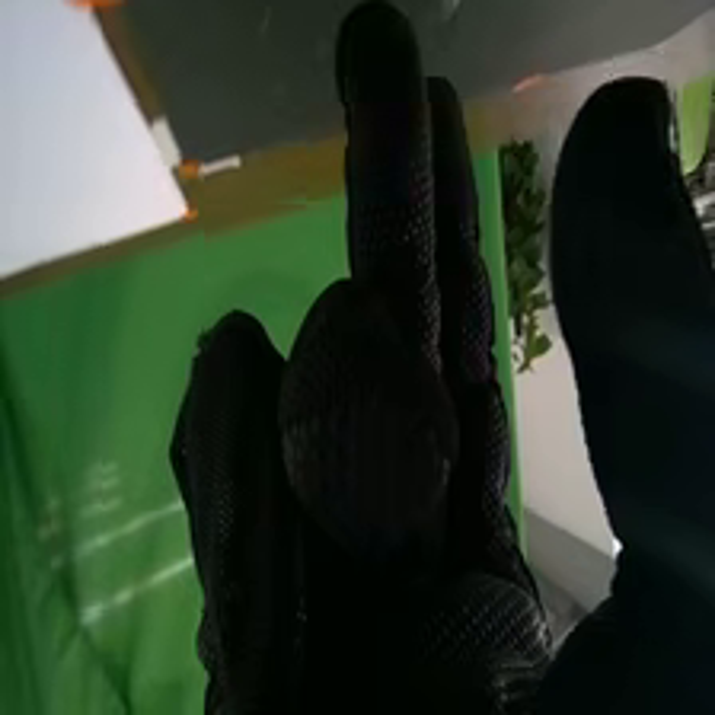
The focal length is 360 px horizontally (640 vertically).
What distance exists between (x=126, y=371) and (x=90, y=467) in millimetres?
197

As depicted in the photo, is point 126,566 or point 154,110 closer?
point 154,110

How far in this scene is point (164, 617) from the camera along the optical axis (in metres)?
1.157

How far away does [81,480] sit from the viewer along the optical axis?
3.630ft

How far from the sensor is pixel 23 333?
3.414 feet

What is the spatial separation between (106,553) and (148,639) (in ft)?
0.662

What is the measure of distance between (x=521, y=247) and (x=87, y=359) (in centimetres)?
261.5

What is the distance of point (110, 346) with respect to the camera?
1108 millimetres

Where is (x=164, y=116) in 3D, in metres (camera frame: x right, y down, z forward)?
(-0.091, -0.062, 0.166)

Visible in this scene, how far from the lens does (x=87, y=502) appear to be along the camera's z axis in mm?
1110

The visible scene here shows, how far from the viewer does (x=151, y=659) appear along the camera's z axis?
3.769 feet

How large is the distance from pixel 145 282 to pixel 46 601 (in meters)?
0.614

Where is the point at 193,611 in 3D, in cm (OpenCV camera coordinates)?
(-55.1, 47.3, 117.5)

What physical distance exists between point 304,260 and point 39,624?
40.06 inches

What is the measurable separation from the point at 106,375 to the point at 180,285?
268mm

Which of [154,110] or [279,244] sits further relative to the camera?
[279,244]

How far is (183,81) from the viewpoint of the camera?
0.493ft

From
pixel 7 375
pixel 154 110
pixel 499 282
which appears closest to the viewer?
pixel 154 110

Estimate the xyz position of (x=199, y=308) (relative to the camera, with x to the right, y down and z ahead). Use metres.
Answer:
(-0.524, -0.086, 1.166)

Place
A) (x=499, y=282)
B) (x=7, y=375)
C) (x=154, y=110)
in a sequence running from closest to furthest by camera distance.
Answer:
(x=154, y=110), (x=7, y=375), (x=499, y=282)

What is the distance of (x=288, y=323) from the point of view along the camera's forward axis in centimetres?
125.3

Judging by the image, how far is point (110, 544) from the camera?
3.692 feet

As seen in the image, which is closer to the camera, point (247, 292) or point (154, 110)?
point (154, 110)
